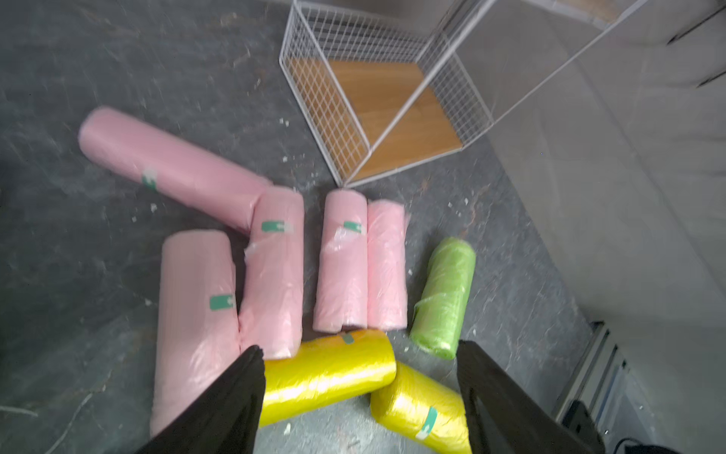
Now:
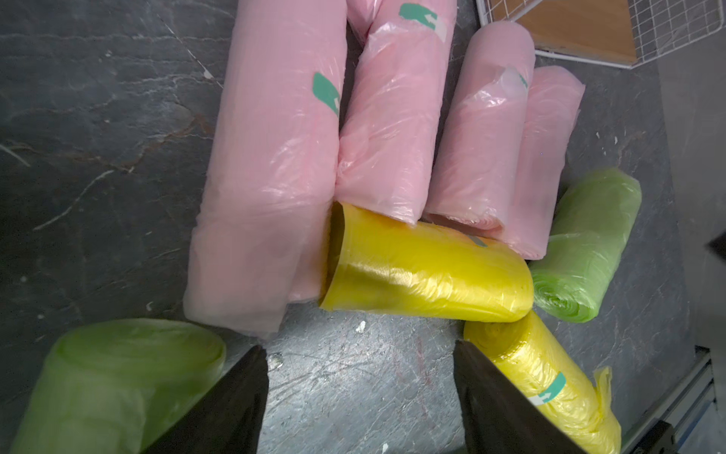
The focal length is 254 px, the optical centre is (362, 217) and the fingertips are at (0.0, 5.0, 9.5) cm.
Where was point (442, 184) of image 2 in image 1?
[318, 309]
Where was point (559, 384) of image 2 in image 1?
[433, 416]
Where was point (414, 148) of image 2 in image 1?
[282, 310]
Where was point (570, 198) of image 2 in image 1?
[431, 266]
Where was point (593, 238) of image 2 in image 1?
[441, 297]
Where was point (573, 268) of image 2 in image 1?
[431, 324]
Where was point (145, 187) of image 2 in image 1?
[114, 395]
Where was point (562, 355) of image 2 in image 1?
[433, 391]
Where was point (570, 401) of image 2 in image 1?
[445, 425]
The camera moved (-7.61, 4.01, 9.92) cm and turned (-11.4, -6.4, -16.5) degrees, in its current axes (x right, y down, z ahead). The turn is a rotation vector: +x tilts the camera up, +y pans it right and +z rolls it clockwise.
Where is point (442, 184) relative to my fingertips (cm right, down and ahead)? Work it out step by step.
In image 1: (318, 309)
Lens distortion: small
Corrected for the turn = (318, 309) rotated by (11.4, 6.4, 16.5) degrees = (332, 243)
Disparity in x = 332 - 442 = -110 px
Pixels from centre = 332 - 362 = -30 px
Depth = (focal length × move right - pixels from centre × move ahead) / disparity = (254 × (-7.61) - (-30) × 9.92) / (-110) = (-1932.94 - (-297.6)) / (-110) = -1635.34 / (-110) = 14.9 cm
Right of the camera = (x - centre x) × depth / focal length = (442 - 362) × 14.9 / 254 = 4.7 cm
Down from the camera = (y - centre y) × depth / focal length = (184 - 217) × 14.9 / 254 = -1.9 cm
From the fingertips = (right, down, depth) - fingertips = (4.7, -1.9, 14.9) - (0.0, 5.0, 9.5) = (4.7, -6.9, 5.4) cm
Between the fingers? no
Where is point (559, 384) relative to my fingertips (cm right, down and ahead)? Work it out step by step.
In image 1: (433, 416)
Lens distortion: small
Corrected for the turn = (433, 416) rotated by (11.4, 6.4, 16.5) degrees = (406, 362)
Disparity in x = 406 - 559 = -153 px
Pixels from centre = 406 - 362 = 44 px
Depth = (focal length × move right - pixels from centre × move ahead) / disparity = (254 × (-7.61) - 44 × 9.92) / (-153) = (-1932.94 - 436.48) / (-153) = -2369.42 / (-153) = 15.5 cm
Right of the camera ≈ 12.0 cm
Down from the camera ≈ 9.6 cm
From the fingertips = (right, down, depth) - fingertips = (12.0, 9.6, 15.5) - (0.0, 5.0, 9.5) = (12.0, 4.6, 6.0) cm
Between the fingers? no
